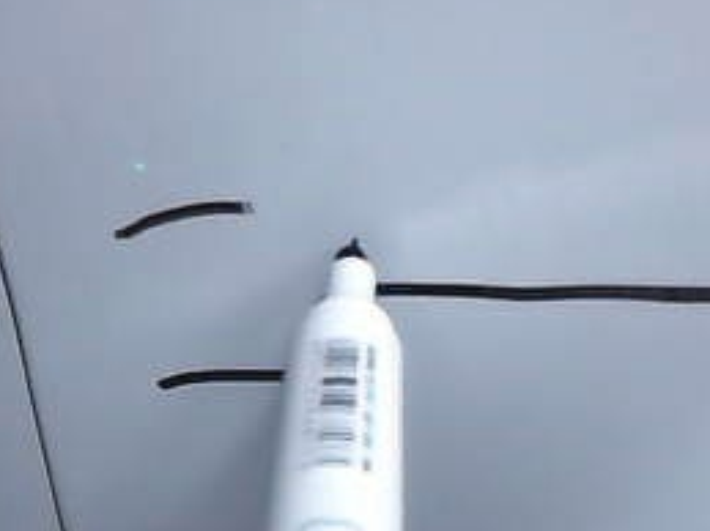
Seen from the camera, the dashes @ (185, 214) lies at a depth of 0.196 m.
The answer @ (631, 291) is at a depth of 0.162 m.
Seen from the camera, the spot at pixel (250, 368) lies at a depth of 0.202 m.
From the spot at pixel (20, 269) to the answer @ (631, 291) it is 0.110 m.
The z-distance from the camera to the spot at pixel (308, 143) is 0.179 m.
